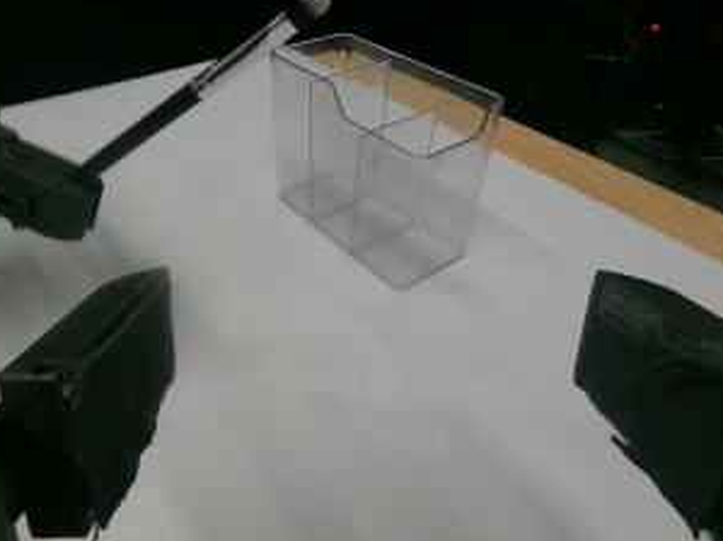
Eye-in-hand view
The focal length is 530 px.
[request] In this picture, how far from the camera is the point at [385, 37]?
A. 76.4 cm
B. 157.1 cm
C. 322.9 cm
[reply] B.
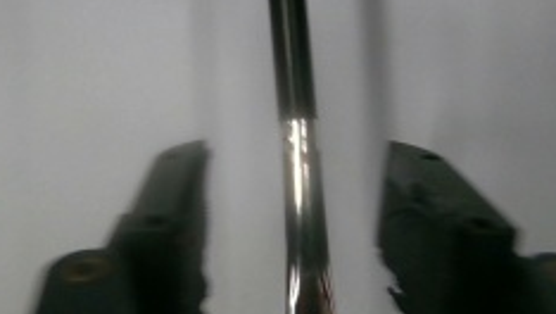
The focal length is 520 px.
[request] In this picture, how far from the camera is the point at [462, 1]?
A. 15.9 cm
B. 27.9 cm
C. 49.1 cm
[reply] A.
